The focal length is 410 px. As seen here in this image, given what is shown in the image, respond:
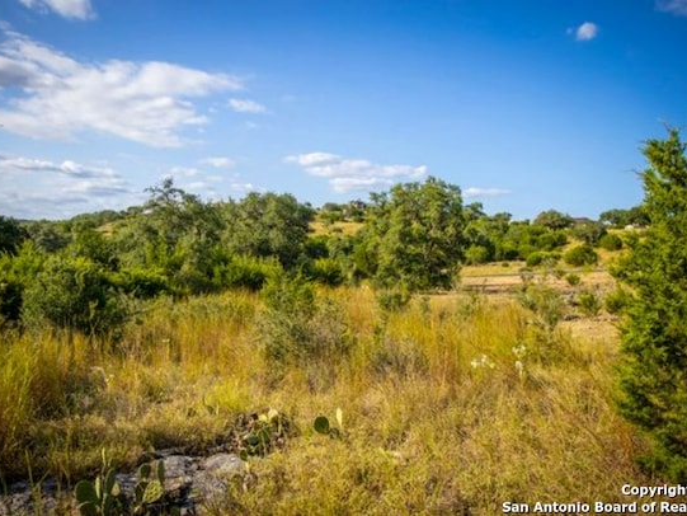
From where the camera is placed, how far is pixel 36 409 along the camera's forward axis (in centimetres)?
357

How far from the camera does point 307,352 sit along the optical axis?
5458mm

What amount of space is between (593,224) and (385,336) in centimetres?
4907

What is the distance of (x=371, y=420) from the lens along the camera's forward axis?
3.85 metres

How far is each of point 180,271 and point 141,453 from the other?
392 inches

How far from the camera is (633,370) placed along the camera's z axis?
2753 millimetres

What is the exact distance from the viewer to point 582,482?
276 centimetres

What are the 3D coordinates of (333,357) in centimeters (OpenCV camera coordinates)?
(-14, 131, 533)

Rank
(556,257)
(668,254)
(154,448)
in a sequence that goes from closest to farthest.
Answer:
(668,254) → (154,448) → (556,257)

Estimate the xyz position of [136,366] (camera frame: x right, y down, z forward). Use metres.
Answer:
(-2.58, 1.36, 4.99)

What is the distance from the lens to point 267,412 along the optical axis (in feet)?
13.3

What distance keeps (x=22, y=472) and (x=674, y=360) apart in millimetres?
4441

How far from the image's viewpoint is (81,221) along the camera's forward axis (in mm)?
52515

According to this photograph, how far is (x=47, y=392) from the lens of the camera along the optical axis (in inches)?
156

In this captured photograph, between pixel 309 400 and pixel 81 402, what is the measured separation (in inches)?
87.8

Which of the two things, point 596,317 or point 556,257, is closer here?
point 596,317

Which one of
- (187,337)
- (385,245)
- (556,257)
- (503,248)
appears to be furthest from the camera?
(503,248)

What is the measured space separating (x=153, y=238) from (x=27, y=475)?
17.8 metres

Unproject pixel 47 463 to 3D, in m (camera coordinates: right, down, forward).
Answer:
(-2.16, 1.49, 2.89)

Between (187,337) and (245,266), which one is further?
(245,266)

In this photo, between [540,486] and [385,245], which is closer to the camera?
[540,486]

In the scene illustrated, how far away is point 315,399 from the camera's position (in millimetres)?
4230

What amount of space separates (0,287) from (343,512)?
6.68 metres
